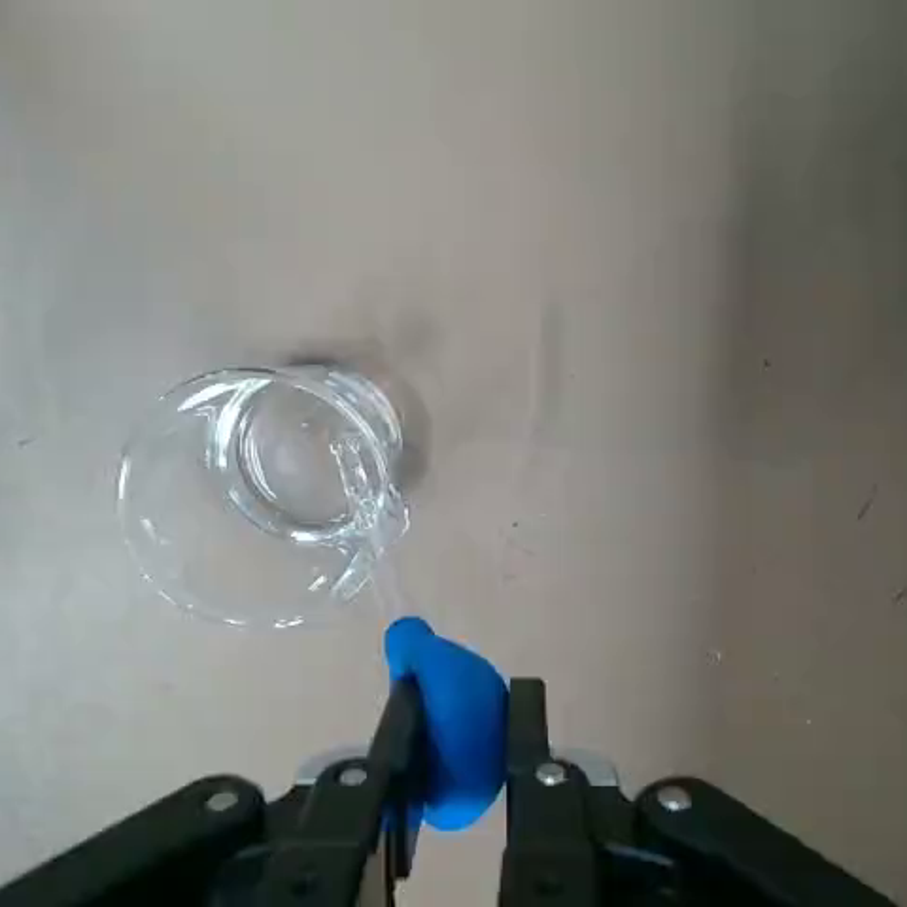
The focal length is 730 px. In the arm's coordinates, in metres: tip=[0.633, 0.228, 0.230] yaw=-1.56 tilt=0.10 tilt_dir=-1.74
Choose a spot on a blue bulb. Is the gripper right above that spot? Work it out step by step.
Blue bulb: pixel (450, 728)
Going straight down, the gripper lands at: (472, 713)
Error right in the picture ≈ -0.005 m
Error up in the picture ≈ 0.006 m, after correcting for the viewing angle (in raw pixels, the point is below the landing spot)
Picture right, in the arm's axes = (cos(yaw), sin(yaw)) = (cos(-1.56), sin(-1.56)) = (0.011, -1.000)
Picture up, in the arm's axes = (-sin(yaw), cos(yaw)) = (1.000, 0.011)
Move = error right × picture right + error up × picture up = -0.005 × (0.011, -1.000) + 0.006 × (1.000, 0.011) = (0.006, 0.005) m
New position = tip + move = (0.633, 0.228) + (0.006, 0.005) = (0.639, 0.233) m
Length of the move = √(0.006² + 0.005²) = 0.008 m
Lined up (within 0.02 m)? 0.008 < 0.02, so yes
